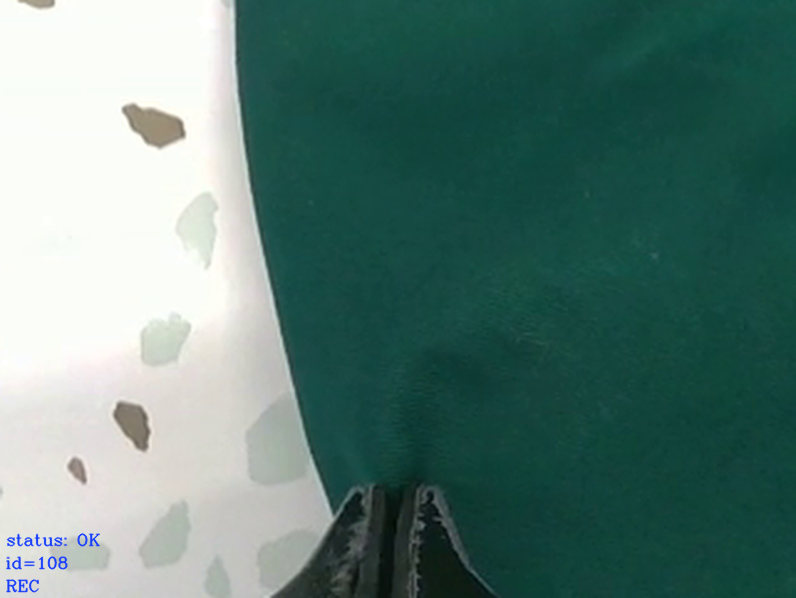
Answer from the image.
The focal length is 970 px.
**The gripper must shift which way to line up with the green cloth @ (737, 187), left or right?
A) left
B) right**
B

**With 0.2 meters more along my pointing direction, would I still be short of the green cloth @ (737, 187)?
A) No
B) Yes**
A

